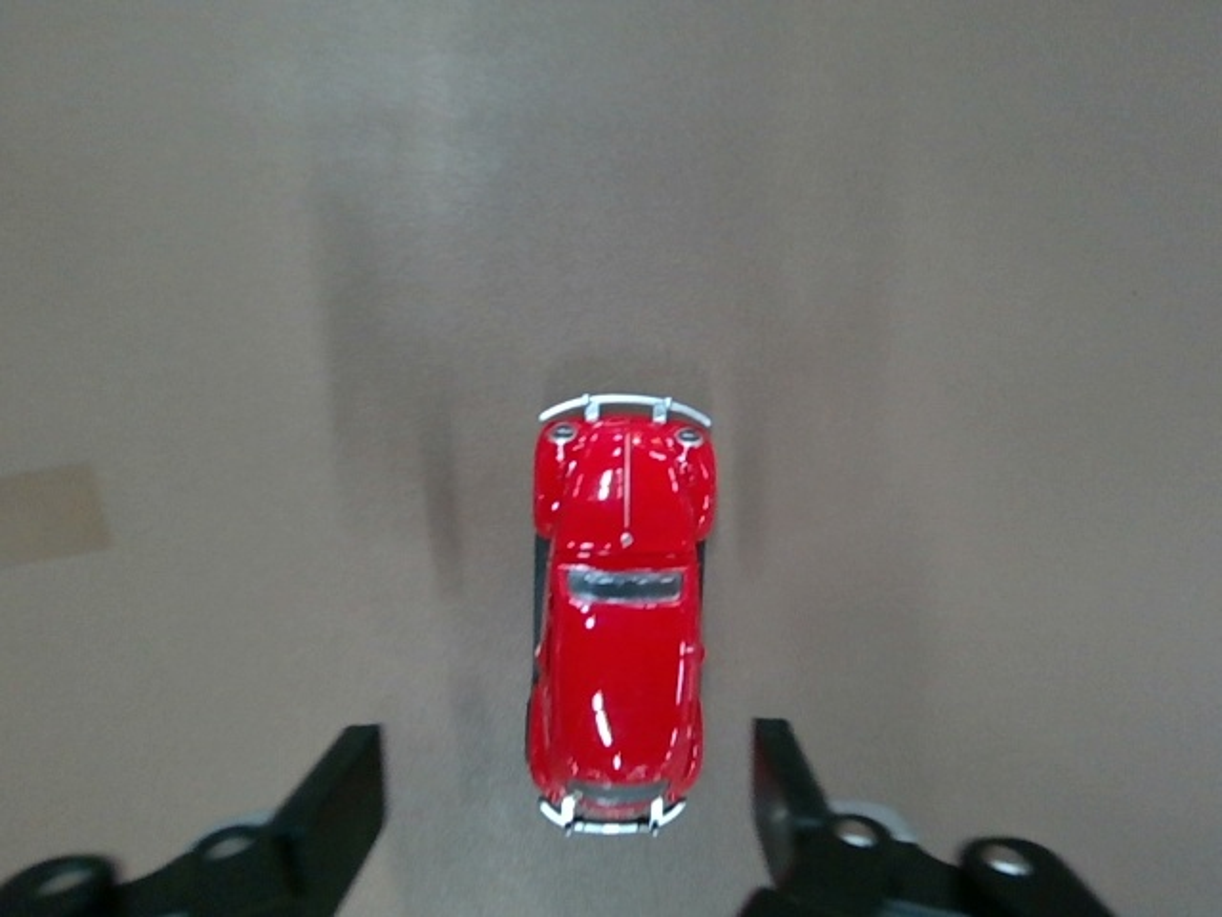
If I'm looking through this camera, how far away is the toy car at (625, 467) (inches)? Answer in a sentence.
Measured from the camera, the toy car at (625, 467) is 6.6 inches away.
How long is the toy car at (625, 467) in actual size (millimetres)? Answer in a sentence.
The longest visible dimension of the toy car at (625, 467) is 109 millimetres.
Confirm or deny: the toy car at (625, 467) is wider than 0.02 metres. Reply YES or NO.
YES
